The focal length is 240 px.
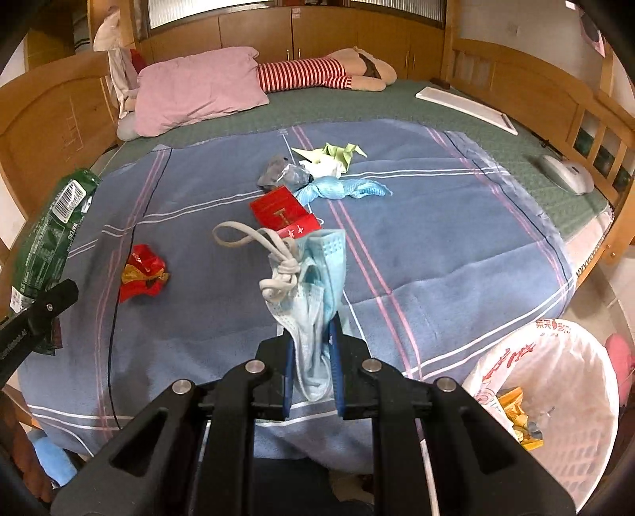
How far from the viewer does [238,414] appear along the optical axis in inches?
2.10

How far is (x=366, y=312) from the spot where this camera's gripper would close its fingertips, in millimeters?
116

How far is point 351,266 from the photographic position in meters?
0.269

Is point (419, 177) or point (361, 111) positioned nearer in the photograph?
point (419, 177)

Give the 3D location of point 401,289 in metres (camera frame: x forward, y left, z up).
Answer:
(0.246, -0.092, -0.033)

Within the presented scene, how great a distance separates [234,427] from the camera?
49 mm

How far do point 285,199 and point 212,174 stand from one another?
0.204 metres

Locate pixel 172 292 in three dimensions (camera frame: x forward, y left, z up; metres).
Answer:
(0.248, 0.165, -0.040)

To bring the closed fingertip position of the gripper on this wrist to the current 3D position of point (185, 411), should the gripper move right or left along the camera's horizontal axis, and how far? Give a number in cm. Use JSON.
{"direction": "left", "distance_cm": 3.8}

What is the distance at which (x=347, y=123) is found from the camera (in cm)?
55.4

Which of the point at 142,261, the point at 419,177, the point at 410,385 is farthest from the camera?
the point at 419,177

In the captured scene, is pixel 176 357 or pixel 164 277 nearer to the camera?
pixel 176 357

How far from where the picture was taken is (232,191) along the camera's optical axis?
0.370 m

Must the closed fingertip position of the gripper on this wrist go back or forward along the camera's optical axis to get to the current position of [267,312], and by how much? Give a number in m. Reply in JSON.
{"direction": "forward", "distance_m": 0.106}

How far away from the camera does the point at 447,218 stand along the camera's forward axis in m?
0.319

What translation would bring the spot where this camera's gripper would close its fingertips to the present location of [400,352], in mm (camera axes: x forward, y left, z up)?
(74, -78, -51)

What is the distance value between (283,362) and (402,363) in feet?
0.522

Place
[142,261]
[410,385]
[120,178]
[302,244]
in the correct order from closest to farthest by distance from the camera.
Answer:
1. [410,385]
2. [302,244]
3. [142,261]
4. [120,178]

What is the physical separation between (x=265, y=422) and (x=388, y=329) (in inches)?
5.50

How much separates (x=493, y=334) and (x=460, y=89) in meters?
1.718

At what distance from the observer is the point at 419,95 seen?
0.828 m

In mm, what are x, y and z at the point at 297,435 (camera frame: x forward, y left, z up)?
(163, 14, -147)

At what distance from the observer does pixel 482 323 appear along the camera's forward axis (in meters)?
0.214

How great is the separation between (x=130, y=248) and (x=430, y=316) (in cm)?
41.0

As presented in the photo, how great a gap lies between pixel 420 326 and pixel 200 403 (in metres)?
0.211

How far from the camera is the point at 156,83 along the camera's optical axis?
22.53 inches

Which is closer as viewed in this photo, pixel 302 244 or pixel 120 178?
pixel 302 244
